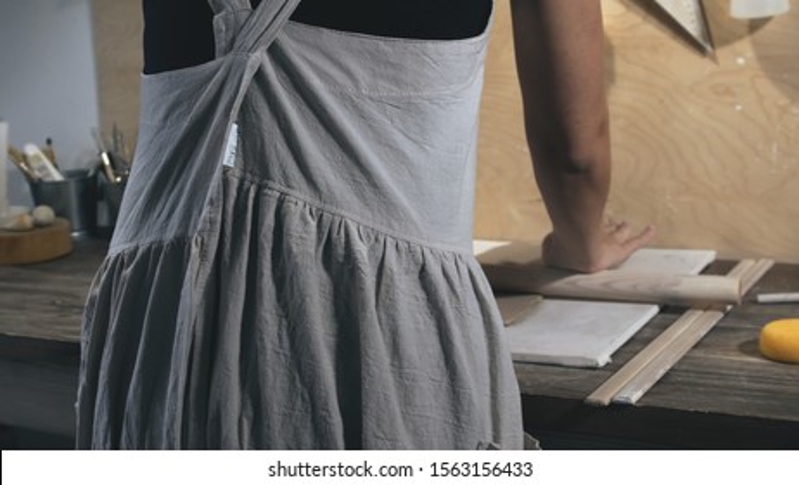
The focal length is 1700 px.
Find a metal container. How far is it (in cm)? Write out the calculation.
Pixel: (71, 200)
Endpoints: (30, 182), (95, 224)
Span in pixels = sqrt((95 - 30)^2 + (224 - 182)^2) = 77 px
Real span: about 14.0 cm
Depth = focal length * real span / span in pixels = 1700 * 14.0 / 77 = 309.1 cm
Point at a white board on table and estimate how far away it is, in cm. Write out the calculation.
Pixel: (587, 317)
Endpoints: (511, 349), (715, 258)
Span in pixels = sqrt((715 - 511)^2 + (349 - 258)^2) = 223 px
Real span: about 29.7 cm
Depth = focal length * real span / span in pixels = 1700 * 29.7 / 223 = 226.4 cm
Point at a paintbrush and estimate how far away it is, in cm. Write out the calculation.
Pixel: (106, 158)
Endpoints: (94, 129), (115, 182)
Span in pixels = sqrt((115 - 94)^2 + (182 - 129)^2) = 57 px
Real span: about 10.3 cm
Depth = focal length * real span / span in pixels = 1700 * 10.3 / 57 = 307.2 cm
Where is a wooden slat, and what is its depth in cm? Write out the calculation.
Pixel: (671, 345)
Endpoints: (592, 404), (767, 260)
Span in pixels = sqrt((767 - 592)^2 + (404 - 260)^2) = 227 px
Real span: about 28.3 cm
Depth = focal length * real span / span in pixels = 1700 * 28.3 / 227 = 211.9 cm
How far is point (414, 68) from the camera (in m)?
1.843
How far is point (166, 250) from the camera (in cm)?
185.1
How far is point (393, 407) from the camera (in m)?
1.827
